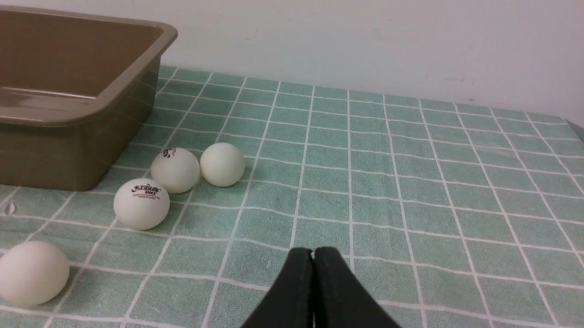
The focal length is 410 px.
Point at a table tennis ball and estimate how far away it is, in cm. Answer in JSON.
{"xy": [27, 273], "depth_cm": 25.4}
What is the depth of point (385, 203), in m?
0.390
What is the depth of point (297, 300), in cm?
8.6
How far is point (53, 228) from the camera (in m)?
0.326
